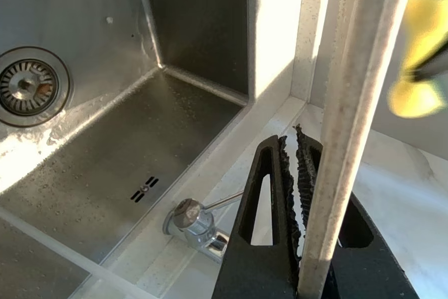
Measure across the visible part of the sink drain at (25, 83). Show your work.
Physical size ~ 11.3 cm
Opposite edges: (25, 47), (25, 126)
Size in the image = 126 - 47 = 79 px
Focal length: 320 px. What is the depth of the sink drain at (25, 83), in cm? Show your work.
Distance from the camera = focal length * physical size / size in the image = 320 * 11.3 / 79 = 45.8 cm
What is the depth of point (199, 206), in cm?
44.0
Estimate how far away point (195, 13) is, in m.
0.527
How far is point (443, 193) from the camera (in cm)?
63.5
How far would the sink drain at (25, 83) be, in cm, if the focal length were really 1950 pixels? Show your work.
Distance from the camera = focal length * physical size / size in the image = 1950 * 11.3 / 79 = 278.9 cm
